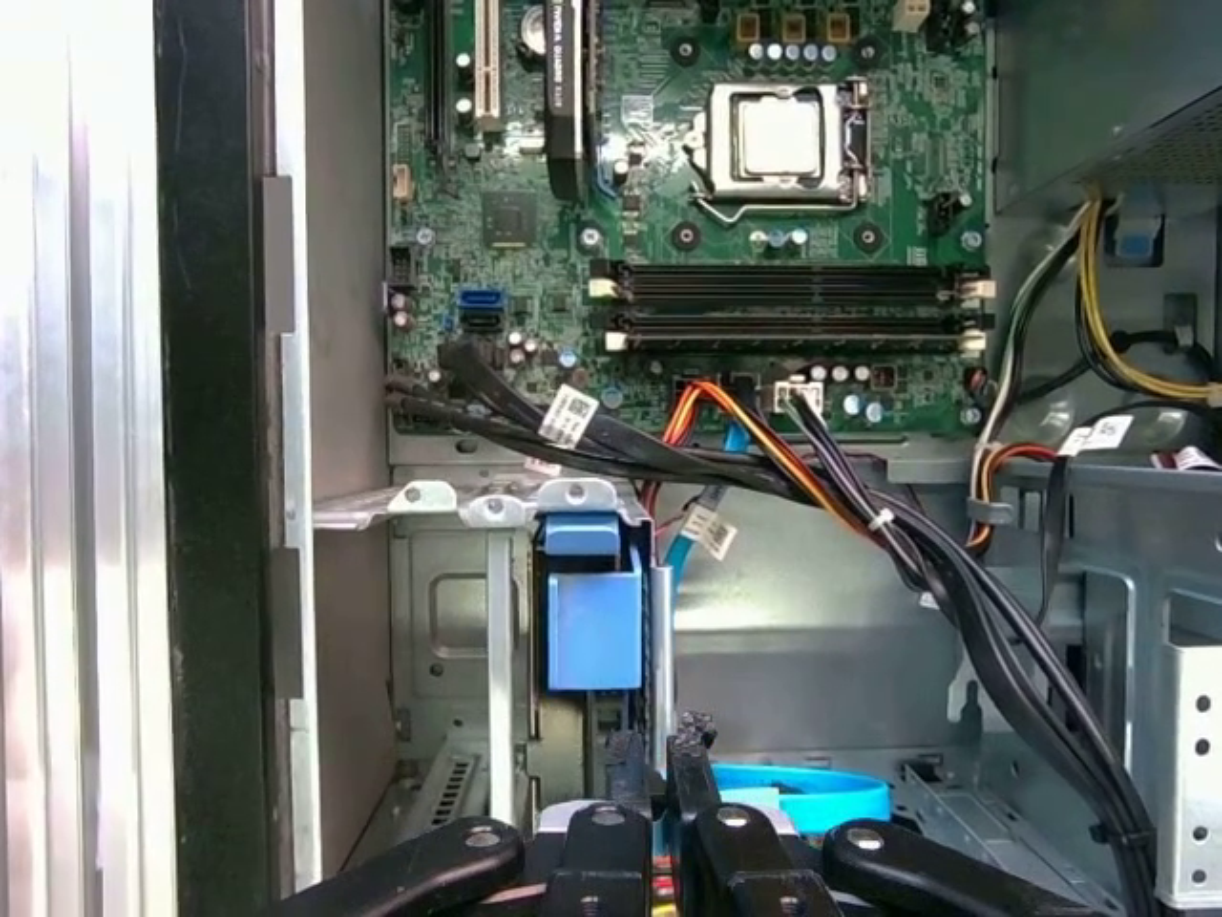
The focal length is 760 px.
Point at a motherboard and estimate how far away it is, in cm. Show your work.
Pixel: (652, 195)
Opposite edges: (388, 217), (984, 217)
Size in pixels = 984 - 388 = 596 px
Actual size ≈ 24.5 cm
Depth = focal length × actual size / size in pixels = 760 × 24.5 / 596 = 31.2 cm
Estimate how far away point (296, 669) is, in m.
0.157
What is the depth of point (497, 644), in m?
0.172
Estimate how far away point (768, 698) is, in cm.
33.4
